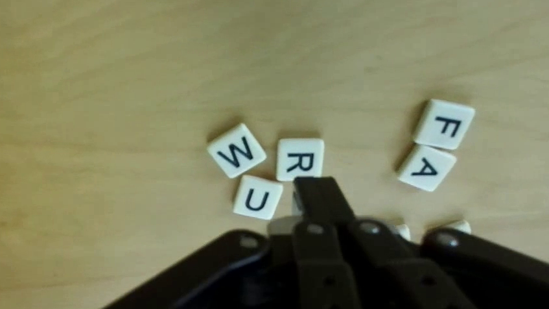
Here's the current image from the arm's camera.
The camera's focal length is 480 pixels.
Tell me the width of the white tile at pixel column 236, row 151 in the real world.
1.9 cm
